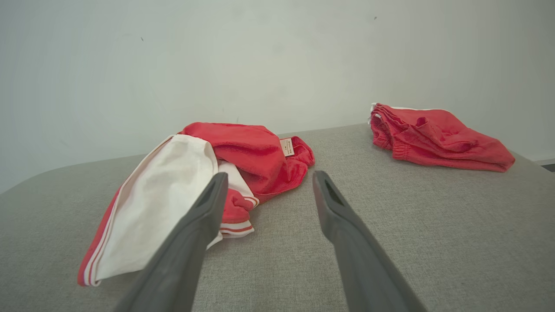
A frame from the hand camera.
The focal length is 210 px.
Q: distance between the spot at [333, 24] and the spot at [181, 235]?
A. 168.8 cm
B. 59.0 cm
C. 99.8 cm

B

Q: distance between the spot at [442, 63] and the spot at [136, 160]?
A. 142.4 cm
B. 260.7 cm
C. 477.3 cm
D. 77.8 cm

D

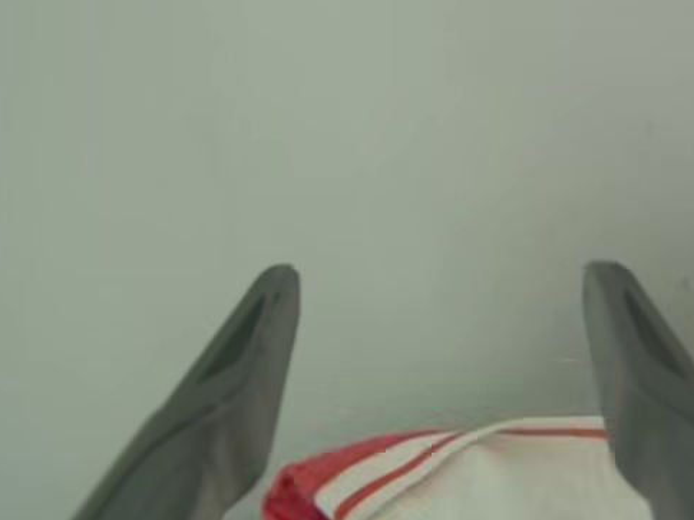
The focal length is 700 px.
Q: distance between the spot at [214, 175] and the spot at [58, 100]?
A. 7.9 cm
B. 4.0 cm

A

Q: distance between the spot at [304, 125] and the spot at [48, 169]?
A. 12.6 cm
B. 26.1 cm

A

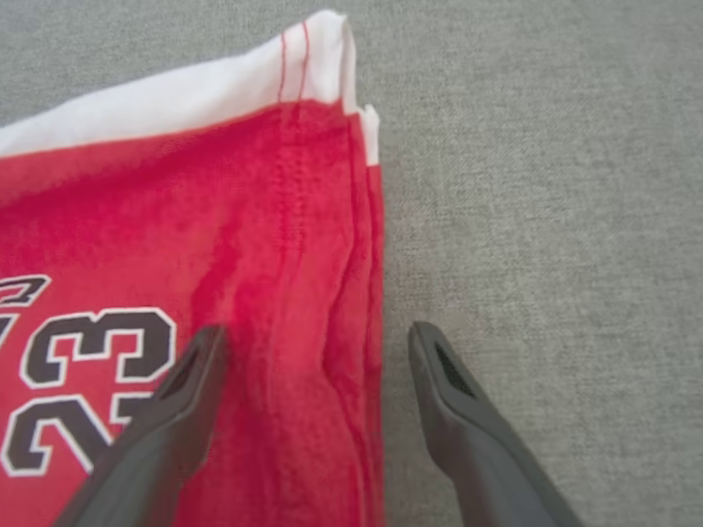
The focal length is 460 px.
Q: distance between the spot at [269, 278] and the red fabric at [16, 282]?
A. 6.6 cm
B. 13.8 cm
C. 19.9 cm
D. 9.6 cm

A

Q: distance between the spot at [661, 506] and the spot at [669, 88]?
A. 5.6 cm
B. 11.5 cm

B

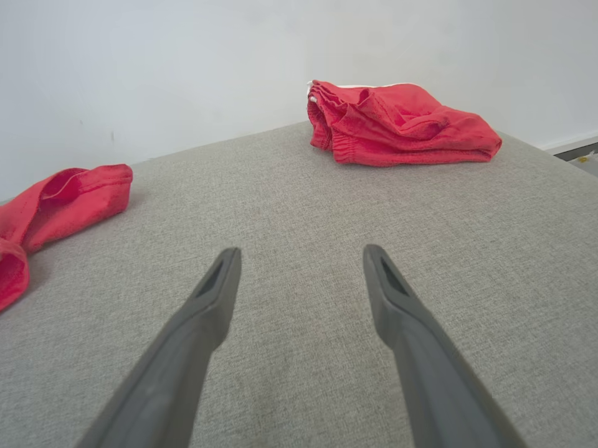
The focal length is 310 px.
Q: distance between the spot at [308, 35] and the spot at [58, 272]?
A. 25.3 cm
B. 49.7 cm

B

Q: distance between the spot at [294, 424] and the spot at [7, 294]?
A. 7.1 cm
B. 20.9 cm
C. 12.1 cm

B

